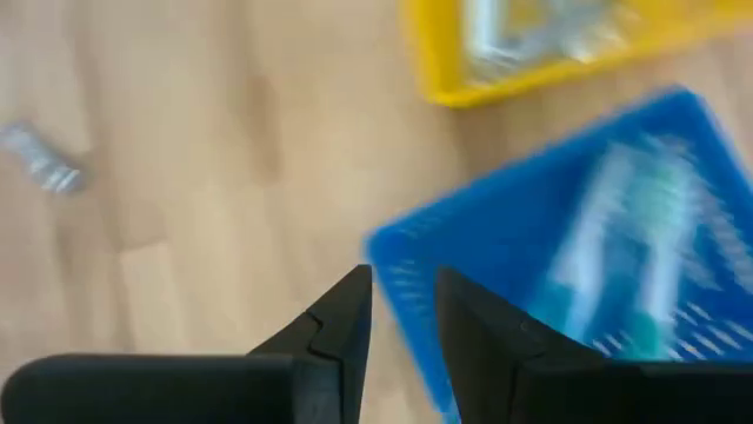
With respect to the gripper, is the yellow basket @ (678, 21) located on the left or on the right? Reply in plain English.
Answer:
In the photo, the yellow basket is found to the right of the gripper.
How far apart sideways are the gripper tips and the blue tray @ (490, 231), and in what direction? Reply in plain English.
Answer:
To be in line with the blue tray, the fingertips should slide 47 millimetres right.
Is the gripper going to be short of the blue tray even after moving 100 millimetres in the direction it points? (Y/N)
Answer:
N
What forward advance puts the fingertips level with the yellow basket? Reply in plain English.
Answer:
The fingertips would come level with the yellow basket after a forward move of 122 millimetres.
